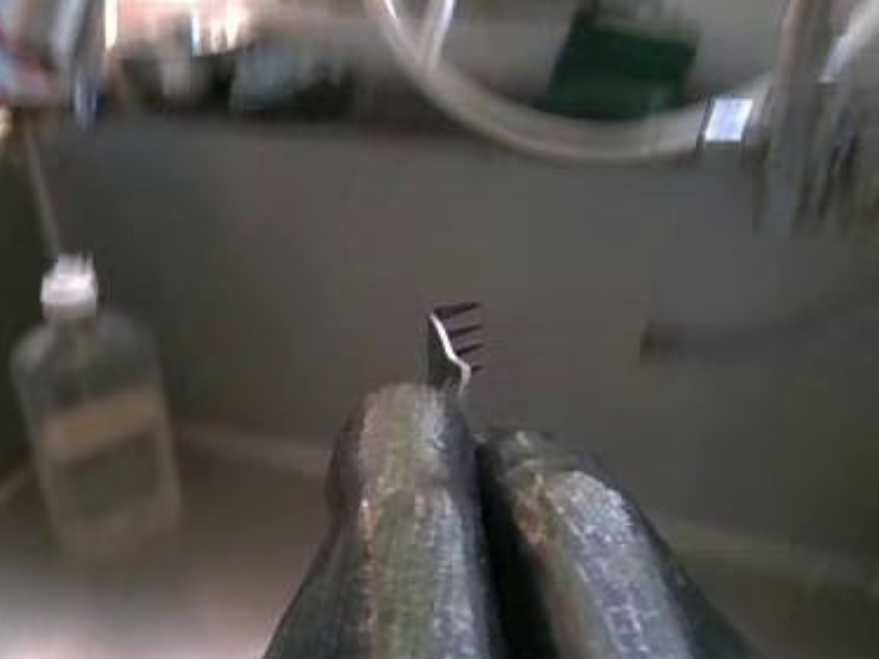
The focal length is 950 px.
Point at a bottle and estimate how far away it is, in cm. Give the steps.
Position in the image: (87, 378)
Edges: (26, 422), (161, 390)
Apparent size = sqrt((161 - 26)^2 + (422 - 390)^2) = 139 px
True size ≈ 7.5 cm
Distance from the camera = focal length * true size / apparent size = 950 * 7.5 / 139 = 51.3 cm
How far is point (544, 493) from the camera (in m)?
0.07
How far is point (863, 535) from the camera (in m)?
0.47
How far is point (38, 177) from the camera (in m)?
0.57
